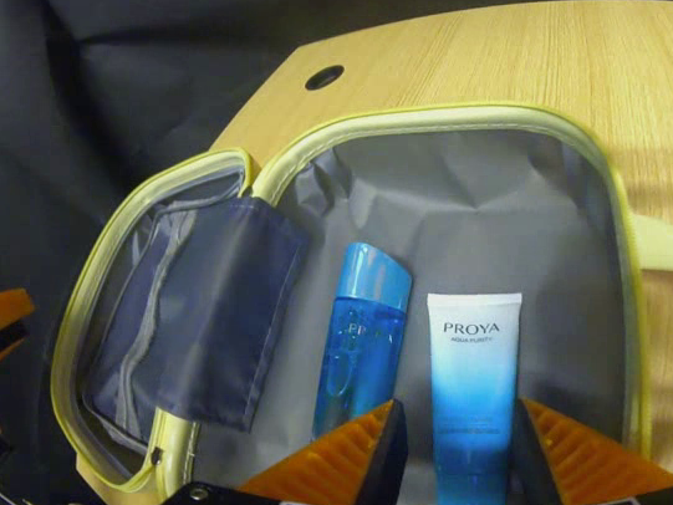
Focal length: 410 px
If you measured straight from the spot at x=493, y=3 to the spot at x=295, y=23 with a ruler, what would you get in mm? Tell me briefly. approx 275 mm
Please give distance of the spot at x=138, y=88 from the spot at x=671, y=128. (in mm) Tell me briefly. Best guess: 619 mm.
Can you tell how far the spot at x=138, y=88 is from the camera in mm? Tell me briefly. Around 463 mm.
Give me the range from the camera to the spot at x=561, y=62. (in mm) Tell me briefly. I'd say 321 mm.
i need the depth for the spot at x=493, y=3
(in mm) Tell me briefly. That's 376 mm.
